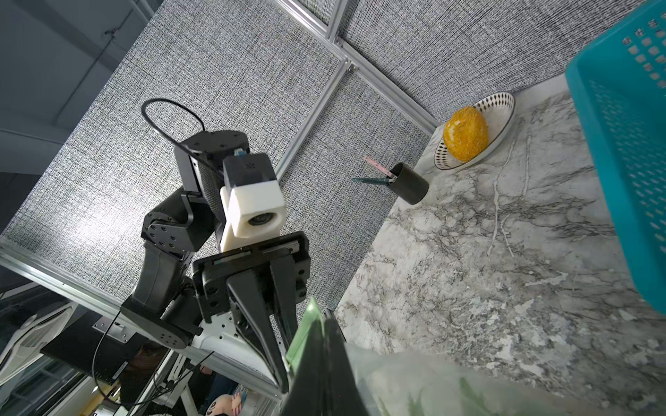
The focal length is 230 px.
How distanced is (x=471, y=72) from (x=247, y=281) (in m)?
0.75

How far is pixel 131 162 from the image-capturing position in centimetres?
71.2

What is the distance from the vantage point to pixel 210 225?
28.0 cm

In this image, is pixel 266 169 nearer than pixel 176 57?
Yes

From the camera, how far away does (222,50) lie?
75.8cm

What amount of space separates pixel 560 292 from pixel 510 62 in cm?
50.8

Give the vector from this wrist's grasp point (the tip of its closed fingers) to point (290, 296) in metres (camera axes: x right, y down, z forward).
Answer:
(-0.028, 0.019, 0.090)

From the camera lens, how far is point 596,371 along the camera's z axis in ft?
0.76

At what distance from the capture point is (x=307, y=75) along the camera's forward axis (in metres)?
0.82

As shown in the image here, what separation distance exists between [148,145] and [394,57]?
0.82m

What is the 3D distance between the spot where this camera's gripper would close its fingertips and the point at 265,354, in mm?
100

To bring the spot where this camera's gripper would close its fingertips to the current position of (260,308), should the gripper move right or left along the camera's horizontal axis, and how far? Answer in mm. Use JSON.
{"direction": "left", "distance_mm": 49}

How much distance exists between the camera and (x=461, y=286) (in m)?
0.42

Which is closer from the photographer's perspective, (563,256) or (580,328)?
(580,328)

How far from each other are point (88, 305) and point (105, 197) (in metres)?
0.30

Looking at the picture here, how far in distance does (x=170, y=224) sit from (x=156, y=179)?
582 millimetres

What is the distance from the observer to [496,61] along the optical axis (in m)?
0.57

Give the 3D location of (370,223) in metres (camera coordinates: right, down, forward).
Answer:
(0.174, 0.076, 0.877)

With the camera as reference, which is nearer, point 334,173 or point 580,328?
point 580,328

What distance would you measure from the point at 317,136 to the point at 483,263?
0.61 metres

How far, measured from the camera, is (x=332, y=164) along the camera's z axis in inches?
33.38

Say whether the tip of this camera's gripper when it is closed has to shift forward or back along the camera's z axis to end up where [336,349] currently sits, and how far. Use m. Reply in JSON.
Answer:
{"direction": "back", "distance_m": 0.020}

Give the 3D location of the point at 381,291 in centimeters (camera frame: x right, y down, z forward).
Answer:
(15.0, 22.1, 61.8)

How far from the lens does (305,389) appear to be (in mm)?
62

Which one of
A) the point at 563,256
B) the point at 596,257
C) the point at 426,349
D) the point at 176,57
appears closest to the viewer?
the point at 596,257

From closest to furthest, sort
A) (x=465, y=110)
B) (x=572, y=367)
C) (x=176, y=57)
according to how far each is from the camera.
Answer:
(x=572, y=367), (x=465, y=110), (x=176, y=57)

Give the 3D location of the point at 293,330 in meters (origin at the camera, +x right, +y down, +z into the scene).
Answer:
(-0.023, 0.090, 0.173)
